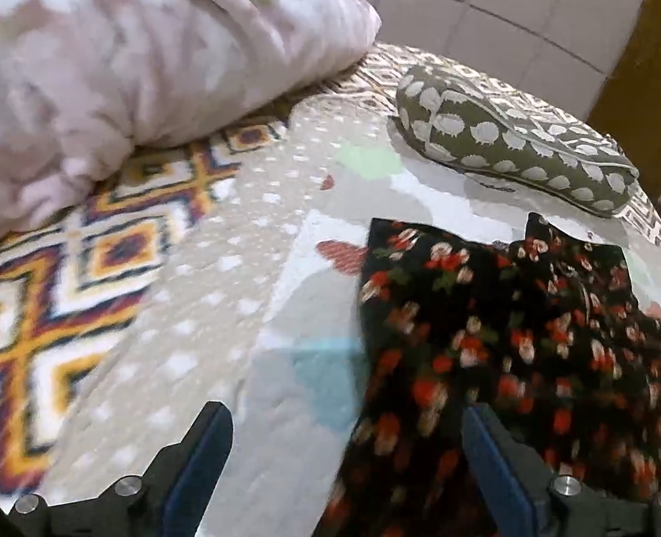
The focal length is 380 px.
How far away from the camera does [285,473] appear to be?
19.5 cm

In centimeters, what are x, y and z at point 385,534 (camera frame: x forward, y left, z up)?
(15.8, -2.7, -13.3)

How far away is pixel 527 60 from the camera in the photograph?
162.0cm

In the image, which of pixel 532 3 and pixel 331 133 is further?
pixel 532 3

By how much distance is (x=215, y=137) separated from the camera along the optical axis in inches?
17.90

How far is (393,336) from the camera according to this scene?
0.233 m

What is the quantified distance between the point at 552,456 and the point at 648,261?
54.6 centimetres

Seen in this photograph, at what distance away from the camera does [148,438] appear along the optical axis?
0.622ft

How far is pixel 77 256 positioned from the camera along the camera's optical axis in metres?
0.275

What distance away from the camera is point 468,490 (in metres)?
0.172

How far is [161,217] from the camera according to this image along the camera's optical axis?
0.327m

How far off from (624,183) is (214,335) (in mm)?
638

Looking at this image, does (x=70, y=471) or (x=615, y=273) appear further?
(x=615, y=273)

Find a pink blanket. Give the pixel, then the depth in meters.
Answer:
(57, 75), 0.212 meters

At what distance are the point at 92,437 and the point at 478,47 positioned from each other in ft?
7.034

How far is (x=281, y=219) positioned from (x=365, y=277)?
0.371ft

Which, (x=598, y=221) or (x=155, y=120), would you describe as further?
(x=598, y=221)

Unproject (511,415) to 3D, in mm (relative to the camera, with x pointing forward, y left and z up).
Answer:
(201, -110, -87)
